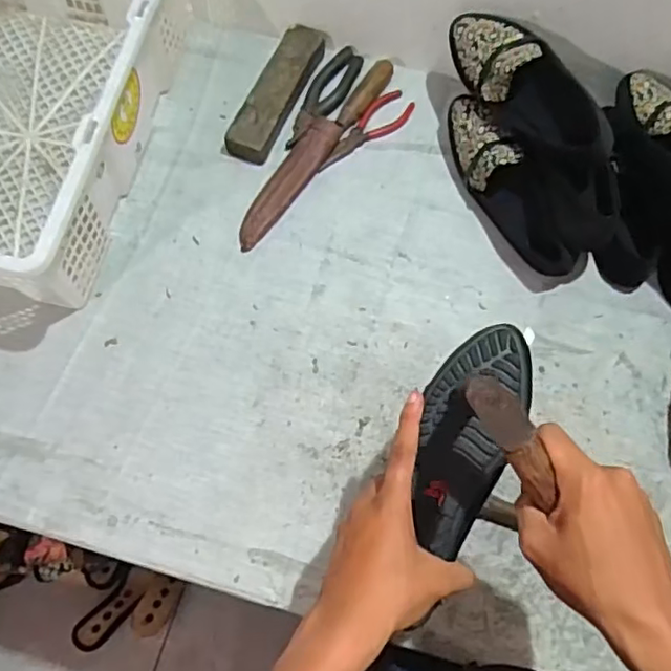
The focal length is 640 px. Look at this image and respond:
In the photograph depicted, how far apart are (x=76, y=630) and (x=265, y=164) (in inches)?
39.34

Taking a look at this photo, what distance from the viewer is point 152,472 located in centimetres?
66.6

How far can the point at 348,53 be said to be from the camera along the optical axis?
863 millimetres

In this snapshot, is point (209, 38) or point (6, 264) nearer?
point (6, 264)

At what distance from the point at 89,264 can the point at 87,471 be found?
0.228 m

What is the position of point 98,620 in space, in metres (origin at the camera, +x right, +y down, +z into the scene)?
(-0.467, 0.559, 1.258)

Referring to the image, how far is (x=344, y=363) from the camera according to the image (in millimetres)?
716

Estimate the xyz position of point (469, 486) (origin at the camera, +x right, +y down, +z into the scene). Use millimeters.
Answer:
(102, 115, 488)

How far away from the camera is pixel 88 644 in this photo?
4.033 ft

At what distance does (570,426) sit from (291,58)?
0.573 m

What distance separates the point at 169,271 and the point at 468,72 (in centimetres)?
42.0

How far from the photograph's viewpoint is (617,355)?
72.5 centimetres

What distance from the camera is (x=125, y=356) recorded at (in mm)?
717

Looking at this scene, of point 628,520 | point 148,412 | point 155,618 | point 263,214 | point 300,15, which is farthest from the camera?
point 155,618

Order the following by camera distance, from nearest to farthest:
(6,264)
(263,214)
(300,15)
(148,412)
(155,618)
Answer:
(6,264), (148,412), (263,214), (300,15), (155,618)

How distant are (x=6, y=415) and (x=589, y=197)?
67.8cm

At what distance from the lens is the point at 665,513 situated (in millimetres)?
660

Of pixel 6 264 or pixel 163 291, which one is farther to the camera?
pixel 163 291

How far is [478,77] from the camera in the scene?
0.736 m

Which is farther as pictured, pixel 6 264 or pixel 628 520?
pixel 6 264

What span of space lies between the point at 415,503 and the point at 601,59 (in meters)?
0.590

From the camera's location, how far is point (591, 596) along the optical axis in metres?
0.376

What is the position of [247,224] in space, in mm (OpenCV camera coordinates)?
(-105, -133, 770)
